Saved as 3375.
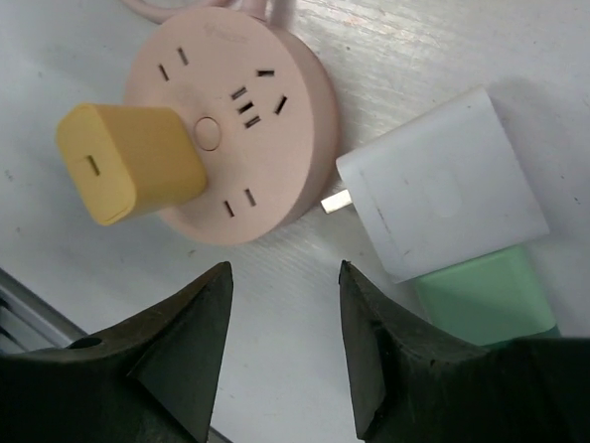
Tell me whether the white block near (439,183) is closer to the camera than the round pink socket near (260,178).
Yes.
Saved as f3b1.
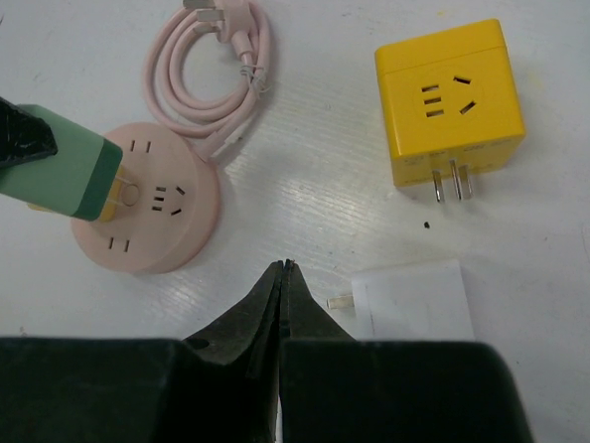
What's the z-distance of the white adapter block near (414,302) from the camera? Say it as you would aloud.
Nineteen centimetres.
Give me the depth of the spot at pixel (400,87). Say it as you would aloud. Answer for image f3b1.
Eighteen centimetres.
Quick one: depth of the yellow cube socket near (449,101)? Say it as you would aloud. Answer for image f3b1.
Eighteen centimetres.
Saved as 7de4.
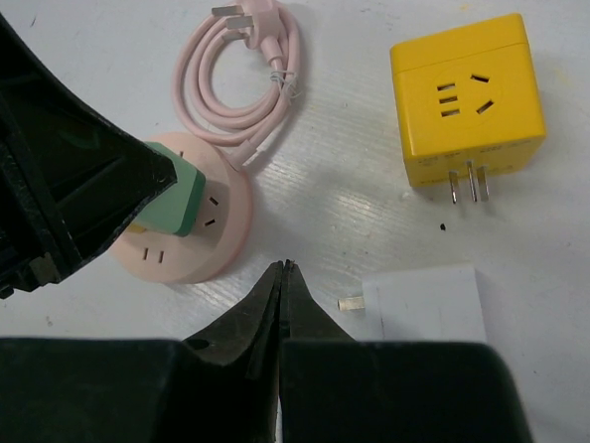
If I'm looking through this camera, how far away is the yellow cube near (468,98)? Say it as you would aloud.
Seventeen centimetres.
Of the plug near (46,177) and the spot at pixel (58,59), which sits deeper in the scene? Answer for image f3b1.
The spot at pixel (58,59).
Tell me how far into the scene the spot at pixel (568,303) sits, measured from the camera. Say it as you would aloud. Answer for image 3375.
Fifteen centimetres.
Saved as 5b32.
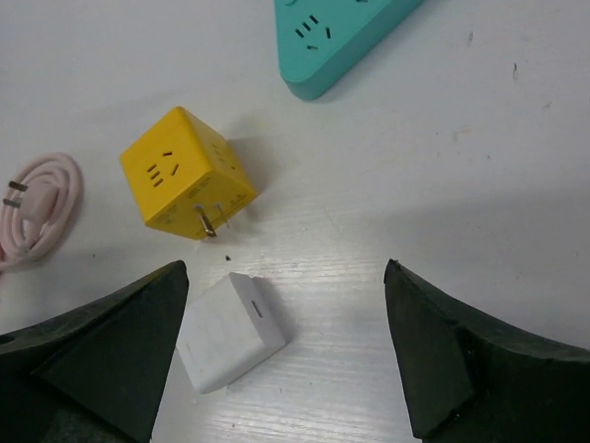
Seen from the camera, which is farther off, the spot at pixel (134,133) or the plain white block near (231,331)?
The spot at pixel (134,133).
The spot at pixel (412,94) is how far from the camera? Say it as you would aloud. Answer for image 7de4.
Eighteen centimetres.
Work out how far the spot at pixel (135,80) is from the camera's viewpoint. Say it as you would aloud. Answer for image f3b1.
Thirty centimetres.
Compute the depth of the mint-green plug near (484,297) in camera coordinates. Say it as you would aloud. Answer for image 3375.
Fourteen centimetres.
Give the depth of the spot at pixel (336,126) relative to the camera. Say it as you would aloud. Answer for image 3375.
Seventeen centimetres.
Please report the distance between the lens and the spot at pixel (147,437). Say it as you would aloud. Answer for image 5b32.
Eleven centimetres.
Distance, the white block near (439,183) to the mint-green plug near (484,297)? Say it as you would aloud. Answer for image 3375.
Four centimetres.
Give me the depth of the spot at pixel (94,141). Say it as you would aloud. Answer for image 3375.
Fourteen centimetres.
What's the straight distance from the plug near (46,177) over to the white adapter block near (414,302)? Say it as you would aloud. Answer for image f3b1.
Eighteen centimetres.
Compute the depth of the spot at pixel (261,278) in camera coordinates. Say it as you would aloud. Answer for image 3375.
Twenty-one centimetres.
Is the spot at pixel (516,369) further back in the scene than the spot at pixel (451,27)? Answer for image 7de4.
No.
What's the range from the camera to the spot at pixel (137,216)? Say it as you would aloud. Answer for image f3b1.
Twenty-five centimetres.
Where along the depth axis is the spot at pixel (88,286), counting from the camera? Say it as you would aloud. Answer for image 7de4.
Thirty centimetres.
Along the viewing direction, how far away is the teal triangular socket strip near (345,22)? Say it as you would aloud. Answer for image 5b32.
Twenty-five centimetres.
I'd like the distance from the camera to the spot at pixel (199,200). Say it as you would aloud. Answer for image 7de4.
Twenty-three centimetres.
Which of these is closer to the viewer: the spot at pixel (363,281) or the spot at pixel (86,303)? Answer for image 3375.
The spot at pixel (363,281).
